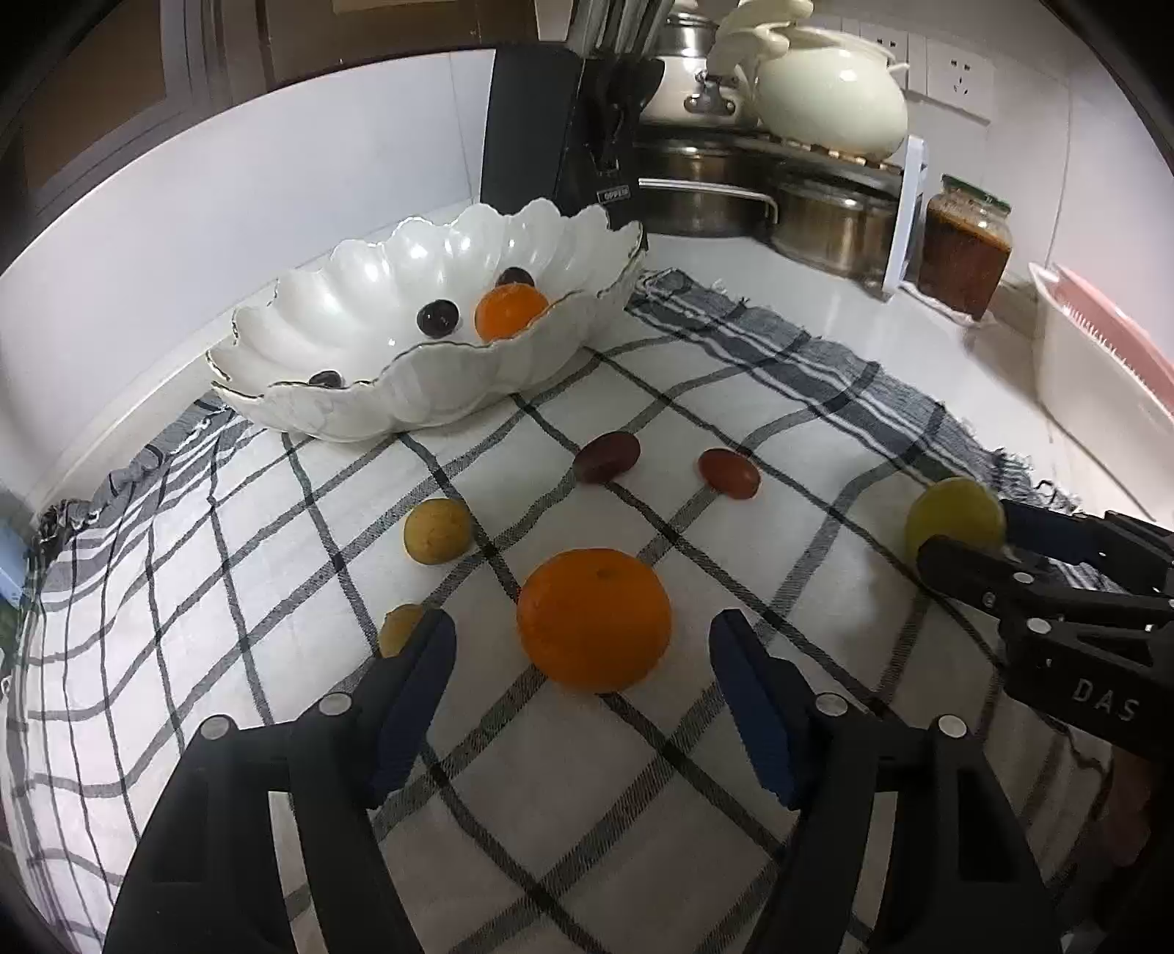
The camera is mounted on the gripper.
Prompt: Compared with the right side of the image, does the left side show less or more of the white scalloped bowl at 353,397?
Response: more

Prompt: Gust hitting the checked cloth at 221,573 on its outward-facing side: would it move left or right in the photo?
Response: right

